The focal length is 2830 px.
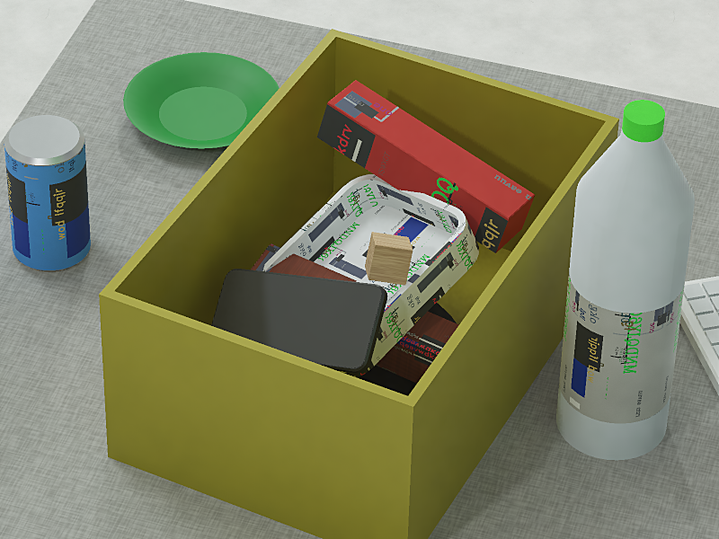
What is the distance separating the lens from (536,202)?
236.2 cm

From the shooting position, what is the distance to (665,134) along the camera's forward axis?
254.0 cm

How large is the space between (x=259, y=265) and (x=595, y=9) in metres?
1.85

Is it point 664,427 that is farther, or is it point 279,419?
point 664,427

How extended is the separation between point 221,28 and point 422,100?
0.36 meters

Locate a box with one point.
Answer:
(424,163)

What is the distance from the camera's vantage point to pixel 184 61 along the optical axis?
2.58 metres

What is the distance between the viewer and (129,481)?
2.20m

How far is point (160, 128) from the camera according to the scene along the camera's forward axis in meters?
2.52

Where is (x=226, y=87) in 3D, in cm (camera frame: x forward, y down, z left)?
(257.1, -16.5, 12.1)

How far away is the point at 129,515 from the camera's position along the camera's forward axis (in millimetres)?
2169

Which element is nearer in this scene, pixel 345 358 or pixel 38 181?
pixel 345 358

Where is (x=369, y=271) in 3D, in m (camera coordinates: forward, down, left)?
(2.178, 0.002, -0.008)

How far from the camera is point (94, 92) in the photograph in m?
2.57

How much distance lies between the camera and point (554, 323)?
2.29 m

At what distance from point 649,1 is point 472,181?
1.87m

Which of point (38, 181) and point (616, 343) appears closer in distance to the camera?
point (616, 343)

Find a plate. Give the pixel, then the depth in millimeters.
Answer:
[198,99], 2559 millimeters

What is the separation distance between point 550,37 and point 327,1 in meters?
0.32
